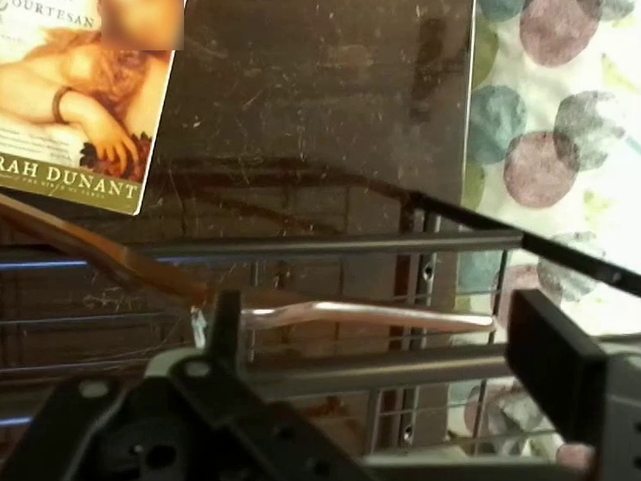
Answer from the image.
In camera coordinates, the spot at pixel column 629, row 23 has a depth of 110.4 centimetres.
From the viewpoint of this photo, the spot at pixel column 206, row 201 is 52.7 centimetres away.
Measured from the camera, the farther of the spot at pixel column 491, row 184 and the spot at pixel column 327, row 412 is the spot at pixel column 491, row 184.
